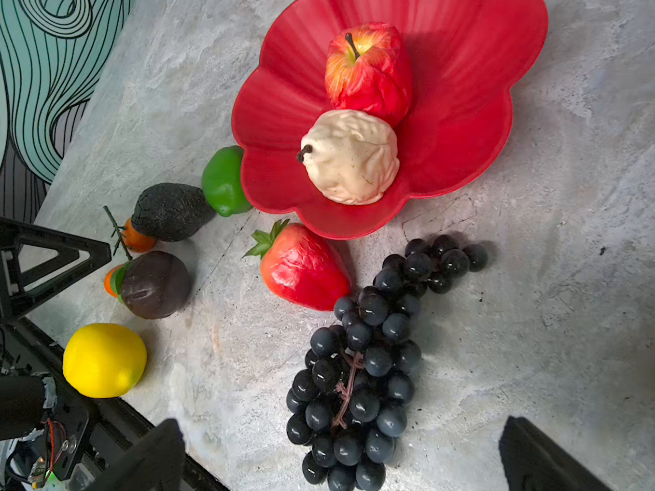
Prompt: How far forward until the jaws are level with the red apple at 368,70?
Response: Approx. 0.198 metres.

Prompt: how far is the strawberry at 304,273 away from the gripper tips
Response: Approx. 0.154 metres.

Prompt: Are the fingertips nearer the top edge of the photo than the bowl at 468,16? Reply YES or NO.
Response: NO.

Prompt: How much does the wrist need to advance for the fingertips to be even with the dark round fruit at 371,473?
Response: Approx. 0.057 metres.

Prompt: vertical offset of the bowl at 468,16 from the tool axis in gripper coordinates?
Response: 0.126 metres up.

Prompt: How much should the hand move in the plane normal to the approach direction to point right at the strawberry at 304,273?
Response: 0.025 metres left and 0.036 metres down.

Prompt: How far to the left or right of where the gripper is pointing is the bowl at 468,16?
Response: 0.103 metres right.

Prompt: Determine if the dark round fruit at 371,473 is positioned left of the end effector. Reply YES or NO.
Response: NO.

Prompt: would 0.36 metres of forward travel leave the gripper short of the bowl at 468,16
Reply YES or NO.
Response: NO.

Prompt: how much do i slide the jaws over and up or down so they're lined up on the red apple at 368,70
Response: 0.022 metres right and 0.090 metres up.

